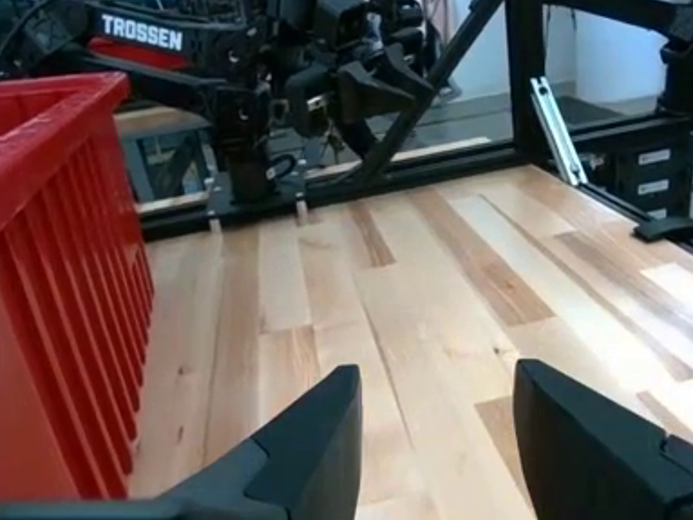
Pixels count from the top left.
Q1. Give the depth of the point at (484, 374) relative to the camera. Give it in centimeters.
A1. 37.9cm.

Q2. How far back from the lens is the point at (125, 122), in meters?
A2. 1.875m.

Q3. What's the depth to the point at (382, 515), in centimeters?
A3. 28.8cm.

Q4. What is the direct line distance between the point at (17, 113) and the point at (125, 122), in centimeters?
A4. 143.4cm.

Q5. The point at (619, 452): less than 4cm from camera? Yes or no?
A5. No.

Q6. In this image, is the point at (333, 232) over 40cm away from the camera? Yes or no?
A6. Yes.

